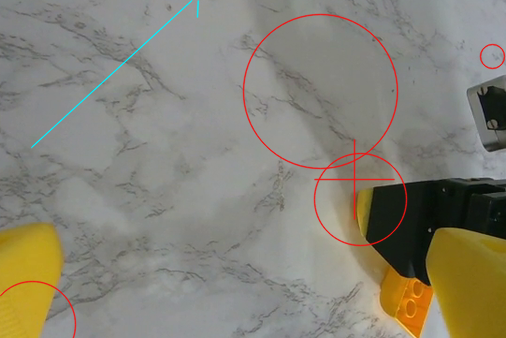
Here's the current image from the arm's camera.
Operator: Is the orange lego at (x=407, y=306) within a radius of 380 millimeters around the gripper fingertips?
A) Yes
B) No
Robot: A) Yes
